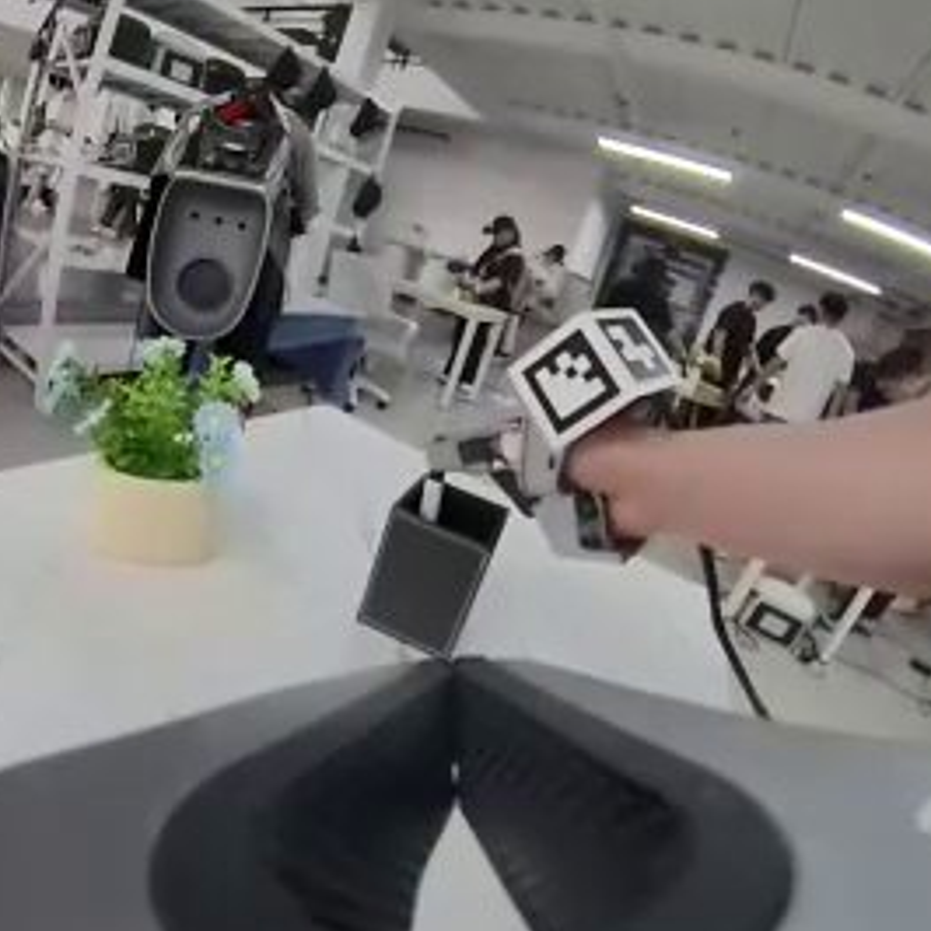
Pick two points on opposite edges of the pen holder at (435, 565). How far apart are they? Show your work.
Physical span ≈ 8.6 cm
Edge pixels: (380, 543), (481, 582)
Span in the image = √((481 − 380)² + (582 − 543)²) = 108 px
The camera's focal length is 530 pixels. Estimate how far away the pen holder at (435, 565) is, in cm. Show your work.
Distance from the camera = focal length × physical span ÷ span in the image = 530 × 8.6 ÷ 108 = 42.2 cm
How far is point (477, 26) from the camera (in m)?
3.389
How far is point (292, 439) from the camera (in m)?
0.749
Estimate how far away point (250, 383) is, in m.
0.449
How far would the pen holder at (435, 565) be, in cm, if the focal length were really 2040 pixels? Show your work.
Distance from the camera = focal length × physical span ÷ span in the image = 2040 × 8.6 ÷ 108 = 162.4 cm
